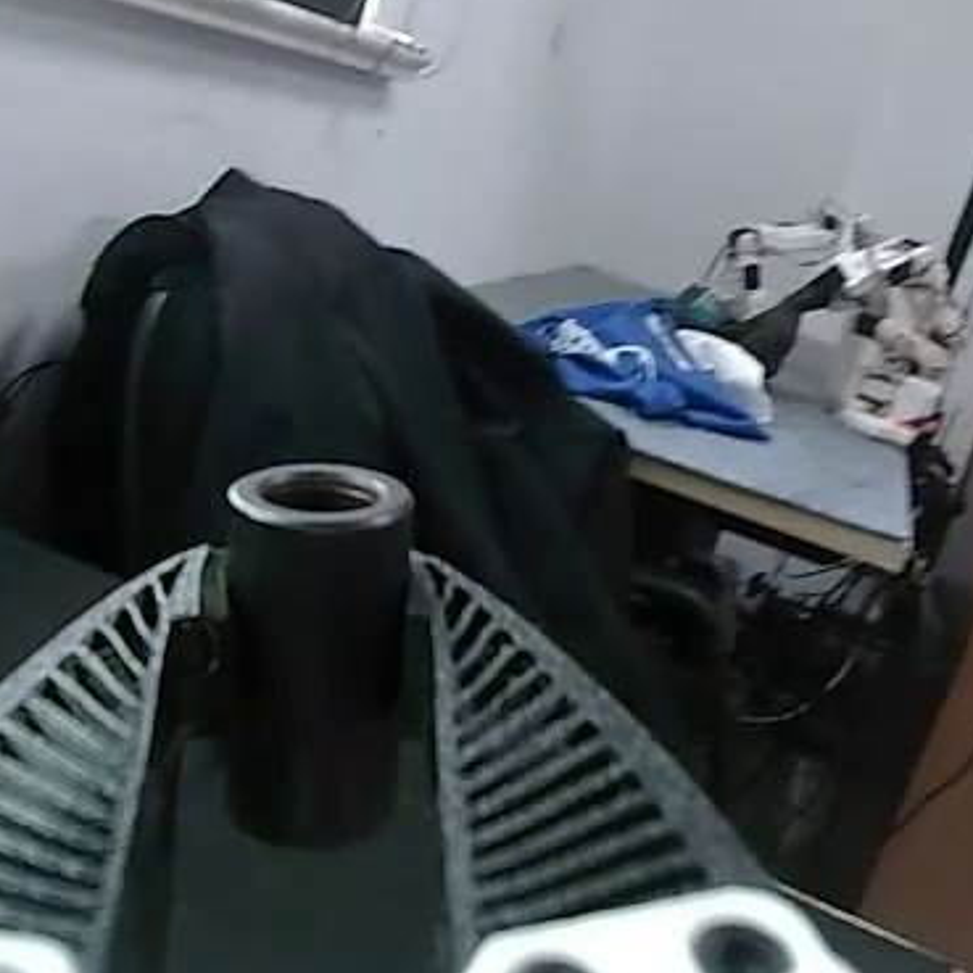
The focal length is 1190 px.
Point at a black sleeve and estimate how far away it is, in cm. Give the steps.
Location: (312, 678)
Opposite edges: (302, 844), (323, 465)
Span in pixels = √((323 - 302)² + (844 - 465)²) = 380 px
True span ≈ 4.3 cm
Depth = focal length × true span / span in pixels = 1190 × 4.3 / 380 = 13.5 cm
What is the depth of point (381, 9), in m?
1.12
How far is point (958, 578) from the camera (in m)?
1.48
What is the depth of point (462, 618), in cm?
12.1
